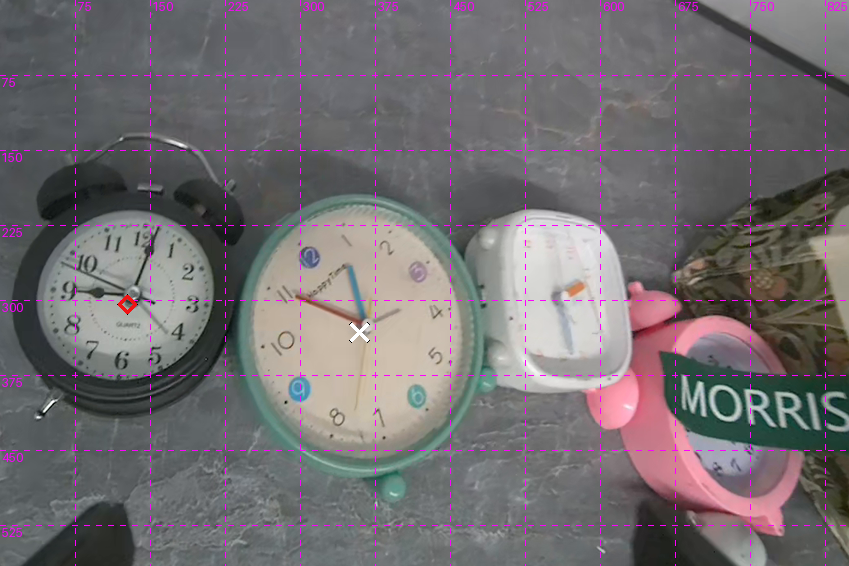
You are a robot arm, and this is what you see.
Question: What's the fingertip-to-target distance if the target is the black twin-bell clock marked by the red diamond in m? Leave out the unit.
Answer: 0.171

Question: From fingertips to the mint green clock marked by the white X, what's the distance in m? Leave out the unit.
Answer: 0.172

